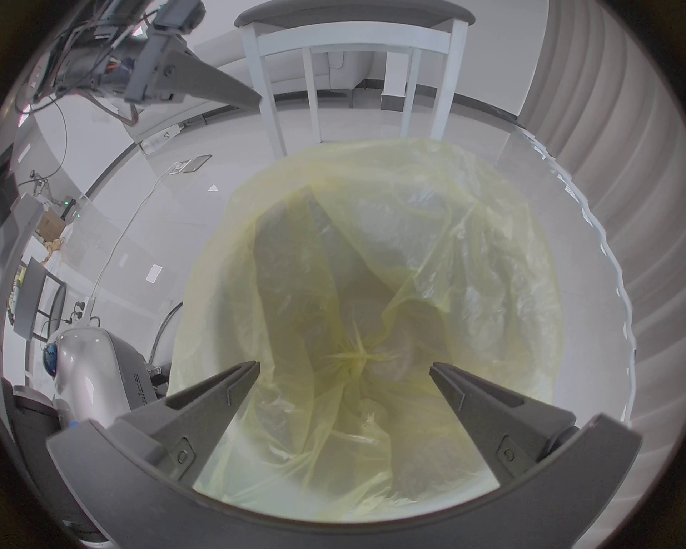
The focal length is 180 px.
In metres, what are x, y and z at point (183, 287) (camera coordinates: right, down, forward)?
(-0.400, 0.030, 0.378)

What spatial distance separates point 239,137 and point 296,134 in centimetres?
36.5

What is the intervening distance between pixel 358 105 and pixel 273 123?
0.993 meters

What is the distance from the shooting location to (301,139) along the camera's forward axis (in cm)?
68.6

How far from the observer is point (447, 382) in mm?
75

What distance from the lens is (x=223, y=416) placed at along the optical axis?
0.054 metres

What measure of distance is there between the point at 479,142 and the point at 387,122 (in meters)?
0.499

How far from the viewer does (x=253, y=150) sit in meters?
0.677

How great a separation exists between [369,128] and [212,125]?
4.207 feet

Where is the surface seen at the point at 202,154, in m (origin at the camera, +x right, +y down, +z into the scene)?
(-0.758, -0.651, 0.741)

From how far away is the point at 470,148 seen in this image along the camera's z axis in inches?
25.47

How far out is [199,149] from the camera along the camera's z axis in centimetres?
78.7

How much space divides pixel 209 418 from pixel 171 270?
0.560 meters

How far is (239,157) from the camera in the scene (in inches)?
25.86

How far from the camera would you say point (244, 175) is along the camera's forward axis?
0.578 meters

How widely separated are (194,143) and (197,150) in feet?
0.653

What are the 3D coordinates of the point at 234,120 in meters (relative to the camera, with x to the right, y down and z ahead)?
(-0.786, -1.137, 0.988)

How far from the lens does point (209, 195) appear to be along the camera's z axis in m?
0.543
